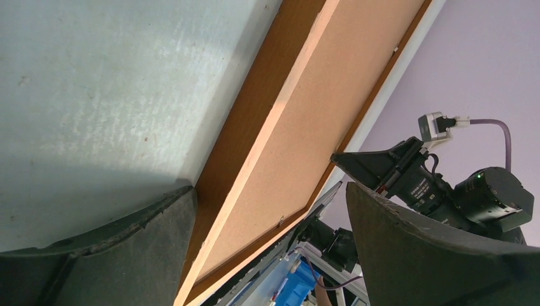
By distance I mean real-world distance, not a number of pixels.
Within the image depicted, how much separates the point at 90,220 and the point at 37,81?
0.187 ft

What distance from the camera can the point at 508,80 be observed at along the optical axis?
0.716 meters

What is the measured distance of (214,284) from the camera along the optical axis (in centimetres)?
21.1

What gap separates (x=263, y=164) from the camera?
0.194 meters

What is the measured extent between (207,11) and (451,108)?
34.49 inches

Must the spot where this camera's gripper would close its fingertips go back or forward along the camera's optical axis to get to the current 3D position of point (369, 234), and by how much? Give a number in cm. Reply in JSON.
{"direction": "back", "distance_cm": 3.7}

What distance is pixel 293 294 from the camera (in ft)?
3.532

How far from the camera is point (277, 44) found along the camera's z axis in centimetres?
12.7

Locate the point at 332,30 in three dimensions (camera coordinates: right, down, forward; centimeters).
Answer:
(4.1, -8.2, 18.2)

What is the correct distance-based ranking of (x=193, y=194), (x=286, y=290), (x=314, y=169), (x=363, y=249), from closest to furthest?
1. (x=363, y=249)
2. (x=193, y=194)
3. (x=314, y=169)
4. (x=286, y=290)

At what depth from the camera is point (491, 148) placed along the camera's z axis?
0.750 metres

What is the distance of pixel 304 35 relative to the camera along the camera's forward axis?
122 mm

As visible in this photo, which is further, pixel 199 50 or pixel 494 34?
pixel 494 34

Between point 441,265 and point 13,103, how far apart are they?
10.9 centimetres

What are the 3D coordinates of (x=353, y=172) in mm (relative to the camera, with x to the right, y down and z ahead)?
(122, 27, 407)

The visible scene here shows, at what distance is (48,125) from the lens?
72mm

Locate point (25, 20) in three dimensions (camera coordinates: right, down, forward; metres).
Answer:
(-0.052, -0.028, 0.058)

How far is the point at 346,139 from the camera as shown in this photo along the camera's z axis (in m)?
0.434

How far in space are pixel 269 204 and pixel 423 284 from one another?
0.636 ft

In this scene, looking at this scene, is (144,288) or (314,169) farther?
(314,169)

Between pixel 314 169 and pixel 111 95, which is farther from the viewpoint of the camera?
pixel 314 169

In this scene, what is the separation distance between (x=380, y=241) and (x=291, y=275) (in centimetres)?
108.3

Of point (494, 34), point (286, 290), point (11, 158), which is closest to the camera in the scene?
point (11, 158)

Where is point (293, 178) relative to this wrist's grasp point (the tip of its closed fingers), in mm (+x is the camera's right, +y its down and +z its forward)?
(25, 8, 140)

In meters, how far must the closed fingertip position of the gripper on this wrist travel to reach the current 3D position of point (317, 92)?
0.101

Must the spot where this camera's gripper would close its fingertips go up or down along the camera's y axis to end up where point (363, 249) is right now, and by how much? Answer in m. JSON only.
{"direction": "down", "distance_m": 0.024}
